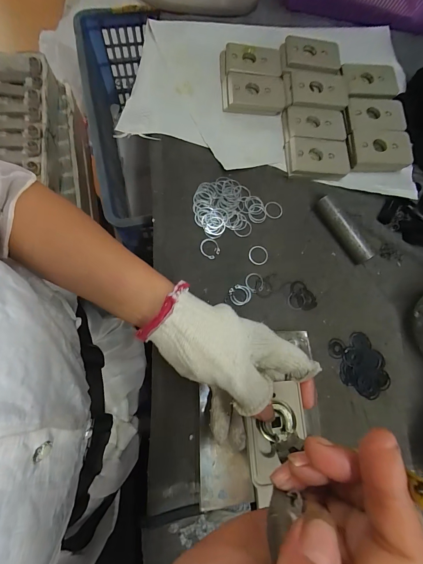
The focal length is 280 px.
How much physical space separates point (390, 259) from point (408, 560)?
0.334m

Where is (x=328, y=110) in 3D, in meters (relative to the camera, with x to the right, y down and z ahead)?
(0.156, -0.230, 0.381)

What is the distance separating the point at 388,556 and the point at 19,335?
209 millimetres

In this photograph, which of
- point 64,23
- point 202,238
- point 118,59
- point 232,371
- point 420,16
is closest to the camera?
point 232,371

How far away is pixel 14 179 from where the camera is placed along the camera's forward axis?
0.823ft

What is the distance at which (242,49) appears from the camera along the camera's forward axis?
15.53 inches

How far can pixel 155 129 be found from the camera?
36.3cm

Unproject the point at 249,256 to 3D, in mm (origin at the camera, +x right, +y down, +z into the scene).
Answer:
(45, -31, 340)

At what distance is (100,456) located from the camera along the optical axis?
0.293 meters

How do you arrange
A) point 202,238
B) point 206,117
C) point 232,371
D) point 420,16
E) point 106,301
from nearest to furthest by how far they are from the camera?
1. point 232,371
2. point 106,301
3. point 202,238
4. point 206,117
5. point 420,16

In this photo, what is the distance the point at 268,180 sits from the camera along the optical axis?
0.367 metres

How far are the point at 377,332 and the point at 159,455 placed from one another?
10.90 inches

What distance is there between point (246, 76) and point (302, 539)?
46.5cm

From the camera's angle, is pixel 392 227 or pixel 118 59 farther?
pixel 118 59

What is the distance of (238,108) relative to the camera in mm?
383

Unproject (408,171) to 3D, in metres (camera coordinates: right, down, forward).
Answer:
(0.271, -0.151, 0.390)

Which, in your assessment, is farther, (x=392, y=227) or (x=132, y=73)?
(x=132, y=73)

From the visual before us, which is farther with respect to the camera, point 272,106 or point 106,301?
point 272,106

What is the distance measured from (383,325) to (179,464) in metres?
0.274

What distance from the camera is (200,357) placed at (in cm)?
20.5

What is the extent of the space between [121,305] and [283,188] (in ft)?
0.836

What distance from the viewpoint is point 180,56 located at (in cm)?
40.4

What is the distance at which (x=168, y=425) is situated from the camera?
0.940ft
